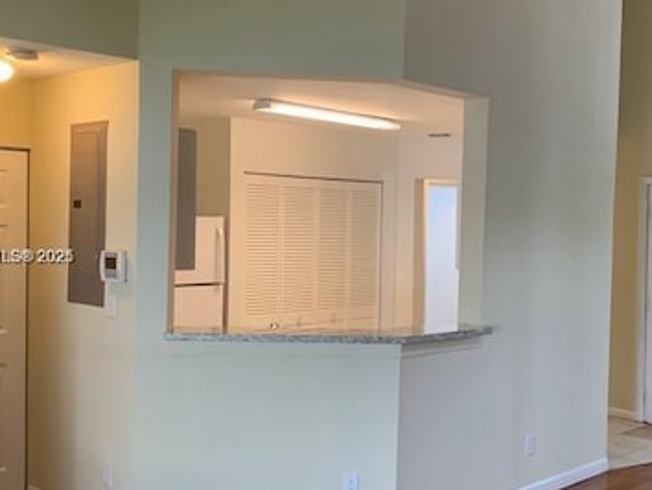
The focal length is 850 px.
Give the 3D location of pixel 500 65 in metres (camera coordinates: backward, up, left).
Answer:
(-4.32, 0.92, -0.89)

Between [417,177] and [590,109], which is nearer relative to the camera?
[590,109]

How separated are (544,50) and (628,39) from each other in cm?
244

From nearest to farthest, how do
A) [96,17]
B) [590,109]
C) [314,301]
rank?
[96,17], [590,109], [314,301]

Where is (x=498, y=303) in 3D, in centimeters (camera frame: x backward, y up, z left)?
(-444, -31, -91)

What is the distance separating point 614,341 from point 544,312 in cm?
232

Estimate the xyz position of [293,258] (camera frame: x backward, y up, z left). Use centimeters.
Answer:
(-613, -10, 22)

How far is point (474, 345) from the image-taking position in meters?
4.29

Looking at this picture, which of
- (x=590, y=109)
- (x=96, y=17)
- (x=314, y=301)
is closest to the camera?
(x=96, y=17)

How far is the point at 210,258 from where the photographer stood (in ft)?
18.3

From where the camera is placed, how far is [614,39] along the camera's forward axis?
16.9ft

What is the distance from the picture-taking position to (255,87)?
4370 millimetres

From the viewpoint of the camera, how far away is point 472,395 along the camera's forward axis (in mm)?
4295

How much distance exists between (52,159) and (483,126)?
2.22m

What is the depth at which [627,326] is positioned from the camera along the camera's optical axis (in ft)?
21.8

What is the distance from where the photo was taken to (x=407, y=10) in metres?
3.82

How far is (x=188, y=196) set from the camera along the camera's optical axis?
4512 mm

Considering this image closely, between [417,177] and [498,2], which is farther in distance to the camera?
[417,177]

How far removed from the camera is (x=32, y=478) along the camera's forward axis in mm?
4782

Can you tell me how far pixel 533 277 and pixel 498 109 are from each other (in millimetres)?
967

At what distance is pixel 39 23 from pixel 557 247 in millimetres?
2887

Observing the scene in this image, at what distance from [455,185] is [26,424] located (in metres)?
3.65
